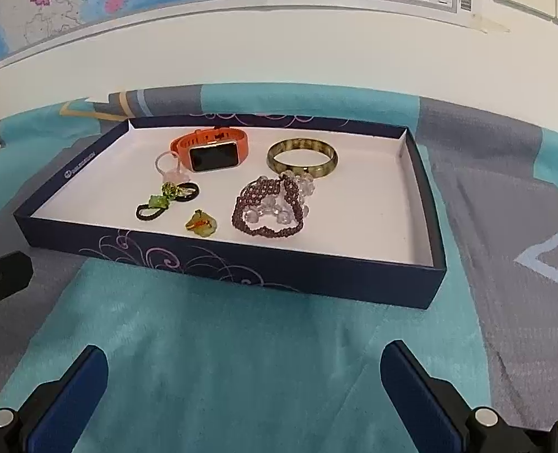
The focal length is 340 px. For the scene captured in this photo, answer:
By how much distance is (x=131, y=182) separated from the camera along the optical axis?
28.2 centimetres

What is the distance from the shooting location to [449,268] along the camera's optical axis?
0.640 feet

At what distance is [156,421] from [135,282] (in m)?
0.09

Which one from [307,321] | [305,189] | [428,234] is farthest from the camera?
[305,189]

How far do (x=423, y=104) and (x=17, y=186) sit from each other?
1.547 ft

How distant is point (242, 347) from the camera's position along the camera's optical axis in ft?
0.51

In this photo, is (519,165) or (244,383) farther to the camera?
(519,165)

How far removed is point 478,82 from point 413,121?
101 millimetres

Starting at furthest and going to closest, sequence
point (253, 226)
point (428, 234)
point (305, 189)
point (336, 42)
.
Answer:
point (336, 42) > point (305, 189) > point (253, 226) > point (428, 234)

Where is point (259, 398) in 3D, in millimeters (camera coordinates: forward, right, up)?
(135, -7, -75)

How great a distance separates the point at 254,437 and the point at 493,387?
119 millimetres

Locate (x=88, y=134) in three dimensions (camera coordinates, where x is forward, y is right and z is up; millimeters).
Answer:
(433, -277, 143)

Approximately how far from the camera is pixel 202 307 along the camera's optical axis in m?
0.18

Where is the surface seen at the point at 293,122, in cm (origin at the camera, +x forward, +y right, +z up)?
(31.3, 1.5, 9.9)

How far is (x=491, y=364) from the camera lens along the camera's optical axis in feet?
0.46

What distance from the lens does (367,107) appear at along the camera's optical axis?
1.155ft

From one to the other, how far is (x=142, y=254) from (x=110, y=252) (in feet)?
0.09

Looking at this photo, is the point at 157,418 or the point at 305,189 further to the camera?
the point at 305,189

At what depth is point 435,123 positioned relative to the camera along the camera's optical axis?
343mm

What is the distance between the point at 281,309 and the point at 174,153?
196 mm

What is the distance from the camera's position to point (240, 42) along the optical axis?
0.35 m

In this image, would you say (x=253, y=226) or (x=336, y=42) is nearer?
(x=253, y=226)

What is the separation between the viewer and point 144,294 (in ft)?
0.60
